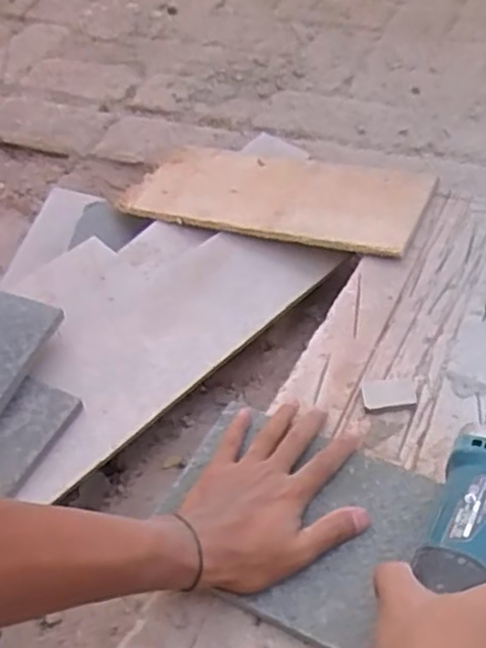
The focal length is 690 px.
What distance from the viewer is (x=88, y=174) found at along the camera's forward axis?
1.025 metres

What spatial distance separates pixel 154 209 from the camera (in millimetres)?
847

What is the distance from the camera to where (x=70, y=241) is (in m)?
0.805

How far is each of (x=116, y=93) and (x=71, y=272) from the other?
1.566 ft

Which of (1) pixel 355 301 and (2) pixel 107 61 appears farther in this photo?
(2) pixel 107 61

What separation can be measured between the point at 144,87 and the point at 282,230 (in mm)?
488

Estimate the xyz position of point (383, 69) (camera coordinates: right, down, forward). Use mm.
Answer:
(222, -400, 1092)

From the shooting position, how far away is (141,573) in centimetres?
42.0

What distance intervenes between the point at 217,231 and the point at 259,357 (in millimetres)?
158

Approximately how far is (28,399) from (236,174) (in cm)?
37.7

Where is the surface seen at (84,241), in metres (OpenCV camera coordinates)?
(-0.179, -0.093, 0.795)

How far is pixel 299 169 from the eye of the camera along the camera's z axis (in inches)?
33.81

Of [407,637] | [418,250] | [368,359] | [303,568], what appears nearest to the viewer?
[407,637]

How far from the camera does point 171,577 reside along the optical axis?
43.4 cm

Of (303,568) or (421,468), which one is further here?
(421,468)

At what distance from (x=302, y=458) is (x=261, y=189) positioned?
15.41 inches

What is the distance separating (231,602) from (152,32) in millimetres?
1070

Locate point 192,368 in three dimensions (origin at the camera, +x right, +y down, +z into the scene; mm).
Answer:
(-49, 44, 684)

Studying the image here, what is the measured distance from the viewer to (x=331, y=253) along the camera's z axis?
2.478 ft

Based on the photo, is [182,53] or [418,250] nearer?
[418,250]

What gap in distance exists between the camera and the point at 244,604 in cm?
48.2

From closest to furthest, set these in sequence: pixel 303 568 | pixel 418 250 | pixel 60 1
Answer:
pixel 303 568 → pixel 418 250 → pixel 60 1

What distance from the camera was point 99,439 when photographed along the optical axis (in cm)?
63.9
